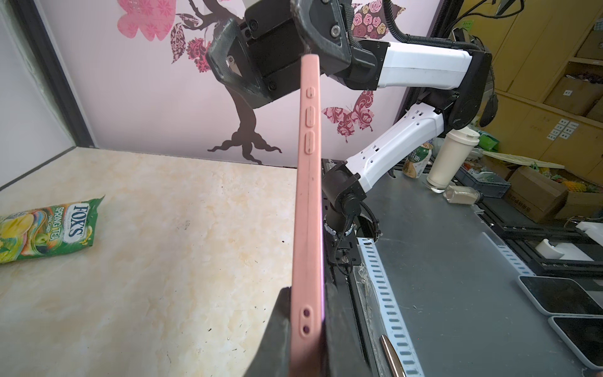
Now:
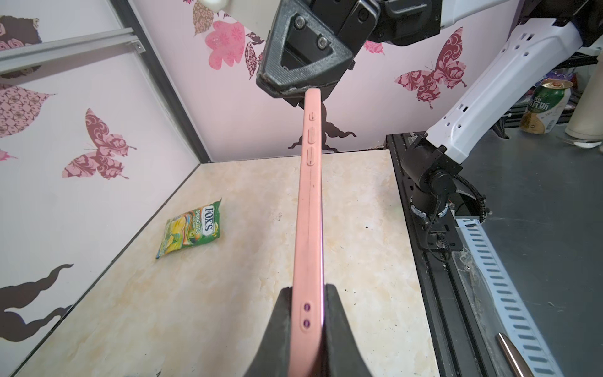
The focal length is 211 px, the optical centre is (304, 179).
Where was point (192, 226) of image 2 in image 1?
[44, 229]
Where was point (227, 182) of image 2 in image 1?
[118, 176]
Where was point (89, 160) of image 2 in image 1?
out of view
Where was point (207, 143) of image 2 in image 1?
[93, 123]
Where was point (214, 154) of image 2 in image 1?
[102, 138]
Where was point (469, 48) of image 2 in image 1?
[377, 102]
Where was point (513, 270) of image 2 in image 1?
[393, 281]
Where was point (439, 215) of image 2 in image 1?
[346, 233]
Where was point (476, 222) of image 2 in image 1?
[371, 241]
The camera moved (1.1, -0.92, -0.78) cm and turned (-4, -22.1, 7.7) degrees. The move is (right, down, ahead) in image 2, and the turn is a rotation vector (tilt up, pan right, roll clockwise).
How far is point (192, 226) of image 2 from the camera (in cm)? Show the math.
Same point in image 1: (44, 229)
Lens distortion: small
Corrected for the turn = (44, 229) rotated by (4, 22.1, -7.7) degrees = (195, 222)
Shift in y = 222 - 226 = -4 px, too small to triangulate
Estimated depth ≈ 53.1 cm
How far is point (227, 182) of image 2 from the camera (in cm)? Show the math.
Same point in image 1: (118, 176)
Lens distortion: small
Corrected for the turn = (118, 176) rotated by (4, 22.1, -7.7) degrees = (230, 178)
Shift in y = 178 - 182 = -4 px, too small to triangulate
Estimated depth ≈ 69.8 cm
